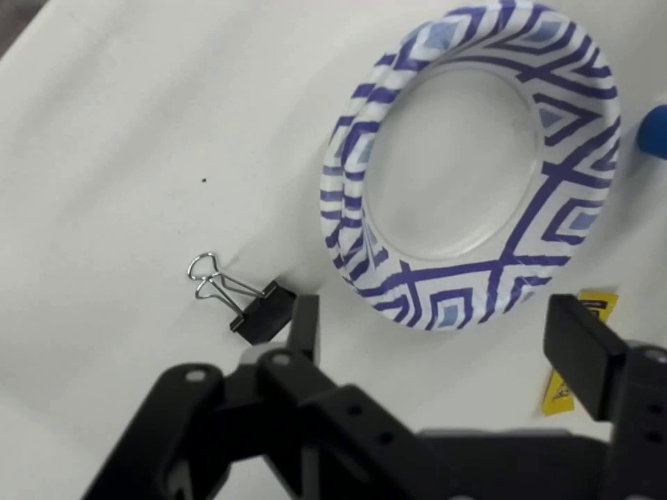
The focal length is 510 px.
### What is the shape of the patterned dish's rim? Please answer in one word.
Round

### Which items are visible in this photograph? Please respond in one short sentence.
A patterned bowl or plate, a binder clip, a yellow packet, part of a blue object and a black gripper are visible.

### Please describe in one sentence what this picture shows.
The picture shows a black gripper above a white surface on which a blue, purple and white patterned dish, a binder clip, a yellow packet and a partly visible blue object are placed.

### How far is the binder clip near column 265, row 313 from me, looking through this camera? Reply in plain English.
The distance from the camera to the binder clip near column 265, row 313 comes out to 25.7 cm.

